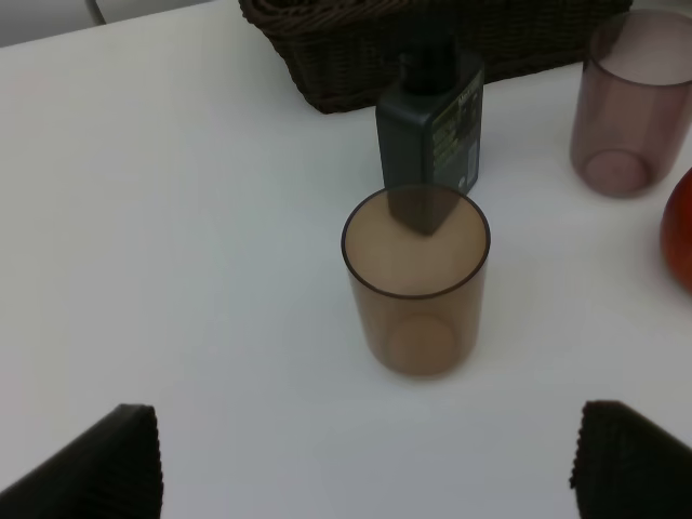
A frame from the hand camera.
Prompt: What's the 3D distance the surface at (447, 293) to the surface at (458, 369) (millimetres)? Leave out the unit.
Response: 87

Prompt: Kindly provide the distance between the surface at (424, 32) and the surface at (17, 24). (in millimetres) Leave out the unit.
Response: 529

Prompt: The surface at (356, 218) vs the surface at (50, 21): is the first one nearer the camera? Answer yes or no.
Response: Yes.

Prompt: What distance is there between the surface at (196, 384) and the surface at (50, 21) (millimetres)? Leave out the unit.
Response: 488

